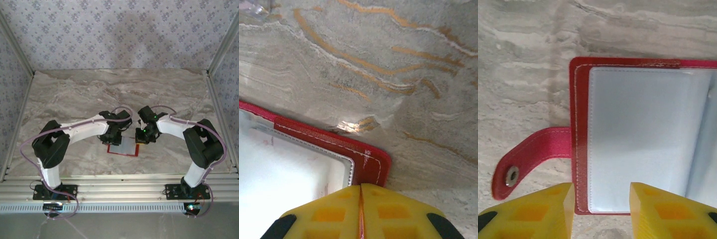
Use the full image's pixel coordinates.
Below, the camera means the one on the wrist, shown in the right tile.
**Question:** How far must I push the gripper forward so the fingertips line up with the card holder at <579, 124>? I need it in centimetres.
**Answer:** approx. 3.3 cm

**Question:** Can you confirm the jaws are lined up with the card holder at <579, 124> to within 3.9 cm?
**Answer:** yes

